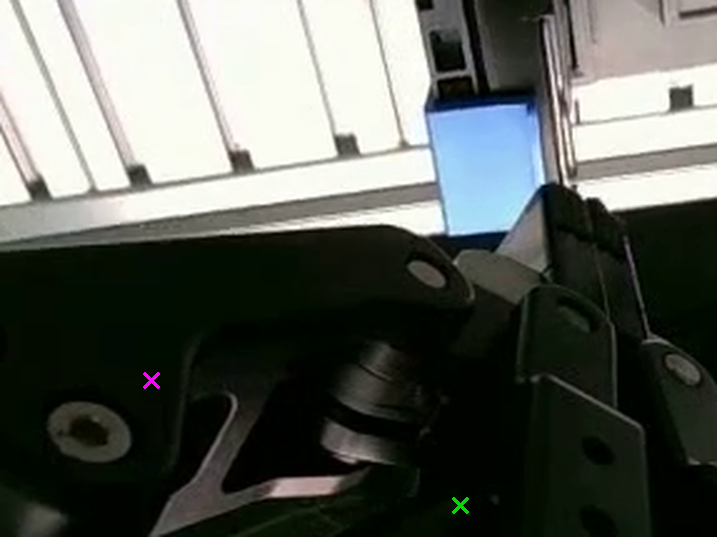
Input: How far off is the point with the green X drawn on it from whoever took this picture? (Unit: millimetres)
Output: 90
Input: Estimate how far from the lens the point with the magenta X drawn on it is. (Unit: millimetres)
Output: 83
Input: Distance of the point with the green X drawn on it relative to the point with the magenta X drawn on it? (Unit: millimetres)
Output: 30
